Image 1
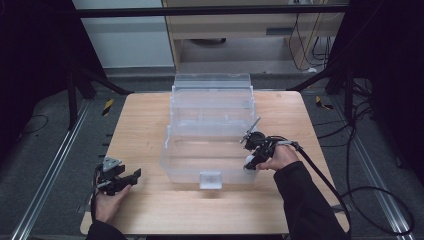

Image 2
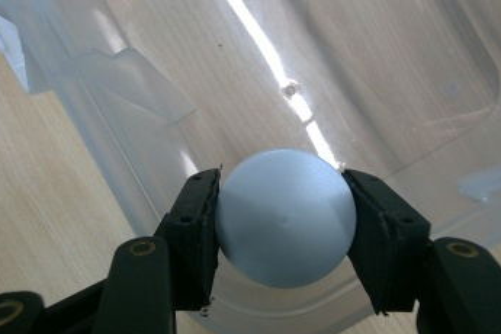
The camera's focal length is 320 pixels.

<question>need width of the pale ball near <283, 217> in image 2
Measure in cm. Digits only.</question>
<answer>3.8</answer>
